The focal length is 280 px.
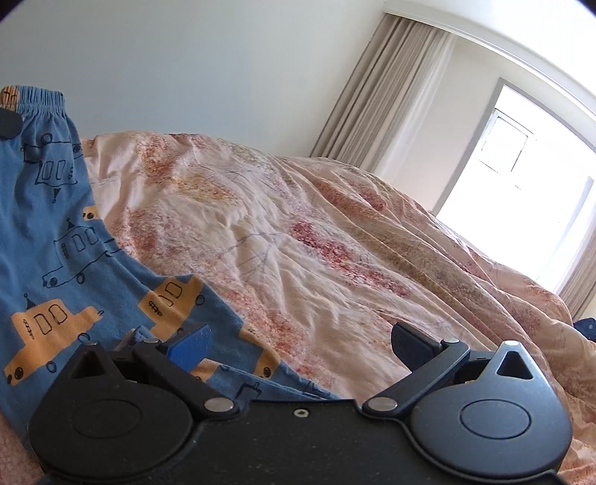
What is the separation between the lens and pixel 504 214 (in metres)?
2.548

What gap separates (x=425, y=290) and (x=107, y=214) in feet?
1.804

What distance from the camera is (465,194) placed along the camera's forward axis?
2.650m

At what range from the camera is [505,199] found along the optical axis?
2.521m

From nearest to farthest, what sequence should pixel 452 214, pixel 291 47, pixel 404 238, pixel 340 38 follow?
pixel 404 238 → pixel 291 47 → pixel 340 38 → pixel 452 214

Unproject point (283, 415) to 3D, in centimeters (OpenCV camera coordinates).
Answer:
(-0.4, 3.4, 5.4)

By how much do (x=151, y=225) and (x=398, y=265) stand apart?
19.17 inches

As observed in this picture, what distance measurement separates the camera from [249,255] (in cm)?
35.6

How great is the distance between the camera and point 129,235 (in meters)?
0.269

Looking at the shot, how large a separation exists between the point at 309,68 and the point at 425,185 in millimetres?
1503

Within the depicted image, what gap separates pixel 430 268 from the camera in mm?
602

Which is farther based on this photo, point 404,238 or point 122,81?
point 122,81

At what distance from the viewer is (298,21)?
151.1 centimetres

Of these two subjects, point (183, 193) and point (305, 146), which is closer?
point (183, 193)

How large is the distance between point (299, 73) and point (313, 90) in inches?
11.09

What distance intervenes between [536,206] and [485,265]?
89.14 inches

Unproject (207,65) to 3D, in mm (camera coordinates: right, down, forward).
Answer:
(-565, -1151, 1314)

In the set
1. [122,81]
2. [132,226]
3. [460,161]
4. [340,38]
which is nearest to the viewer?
[132,226]

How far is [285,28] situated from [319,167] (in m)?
1.313

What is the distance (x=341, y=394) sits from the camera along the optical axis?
0.761ft

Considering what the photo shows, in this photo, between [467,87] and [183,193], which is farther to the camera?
[467,87]

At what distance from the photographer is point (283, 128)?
222.5 cm

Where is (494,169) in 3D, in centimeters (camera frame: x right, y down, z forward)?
(222.9, -101.8, 254.9)
